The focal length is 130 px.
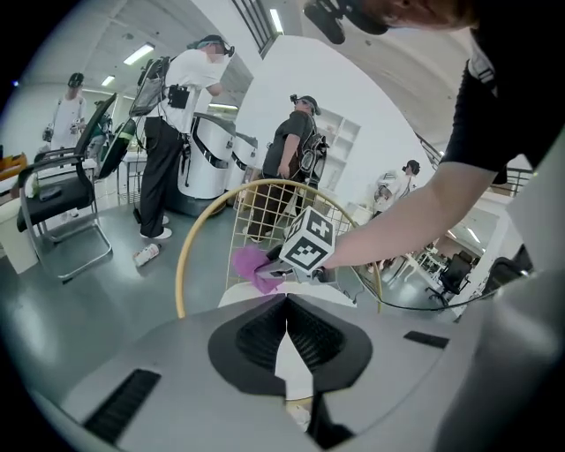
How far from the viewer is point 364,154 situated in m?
1.839

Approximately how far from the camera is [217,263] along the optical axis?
962 millimetres

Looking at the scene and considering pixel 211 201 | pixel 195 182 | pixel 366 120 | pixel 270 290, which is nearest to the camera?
pixel 270 290

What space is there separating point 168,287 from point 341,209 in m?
1.002

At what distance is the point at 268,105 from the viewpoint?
1.819 metres

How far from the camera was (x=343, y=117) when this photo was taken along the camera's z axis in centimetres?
164.3

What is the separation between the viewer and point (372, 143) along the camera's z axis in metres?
1.759

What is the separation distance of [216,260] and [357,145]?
2501mm

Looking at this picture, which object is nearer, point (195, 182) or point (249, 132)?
point (195, 182)

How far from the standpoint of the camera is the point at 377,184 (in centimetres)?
197.7

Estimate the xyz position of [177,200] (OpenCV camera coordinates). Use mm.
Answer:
(-1144, -294, 1169)

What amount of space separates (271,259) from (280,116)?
2485mm

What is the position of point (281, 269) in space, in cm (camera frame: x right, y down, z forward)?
(-0.8, 7.9, 25.0)

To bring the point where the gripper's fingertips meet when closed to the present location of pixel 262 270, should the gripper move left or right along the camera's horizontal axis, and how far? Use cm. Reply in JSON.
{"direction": "left", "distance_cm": 5.8}

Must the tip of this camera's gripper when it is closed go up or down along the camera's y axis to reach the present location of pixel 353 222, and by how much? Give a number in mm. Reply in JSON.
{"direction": "up", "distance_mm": 74}

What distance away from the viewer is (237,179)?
176.8 cm

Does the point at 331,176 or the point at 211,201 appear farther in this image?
the point at 331,176

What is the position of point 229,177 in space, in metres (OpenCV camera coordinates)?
(-0.771, -0.719, 1.710)

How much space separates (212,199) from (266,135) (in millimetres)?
1485

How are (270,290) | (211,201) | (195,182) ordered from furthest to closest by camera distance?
(211,201) > (195,182) > (270,290)

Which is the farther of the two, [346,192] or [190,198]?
[346,192]

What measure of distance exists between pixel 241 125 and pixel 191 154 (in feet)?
5.025

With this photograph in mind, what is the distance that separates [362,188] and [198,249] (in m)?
2.436

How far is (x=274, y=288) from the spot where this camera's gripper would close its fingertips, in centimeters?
25.0

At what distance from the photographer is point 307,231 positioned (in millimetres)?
190

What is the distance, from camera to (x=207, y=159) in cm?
110.4

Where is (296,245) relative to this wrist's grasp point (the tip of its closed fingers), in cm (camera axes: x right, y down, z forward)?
(0.8, -2.7, 8.9)
